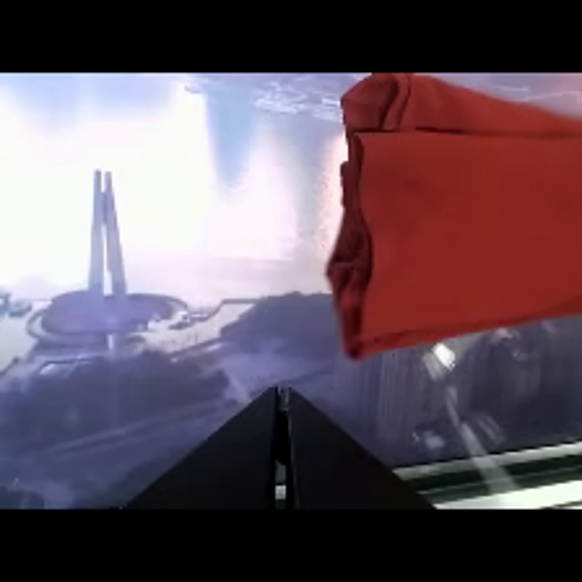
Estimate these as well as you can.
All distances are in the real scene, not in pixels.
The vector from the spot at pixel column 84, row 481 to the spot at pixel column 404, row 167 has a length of 0.335 m.
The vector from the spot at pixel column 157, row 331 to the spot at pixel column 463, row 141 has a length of 0.266 m.
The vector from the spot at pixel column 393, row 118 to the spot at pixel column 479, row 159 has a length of 0.075 m.
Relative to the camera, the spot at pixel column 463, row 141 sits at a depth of 0.463 m.
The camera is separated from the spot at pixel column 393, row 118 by 0.450 m.
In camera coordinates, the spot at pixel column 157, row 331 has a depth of 0.458 m.
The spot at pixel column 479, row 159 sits 0.467 m from the camera.
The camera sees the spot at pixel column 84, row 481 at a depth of 0.473 m.
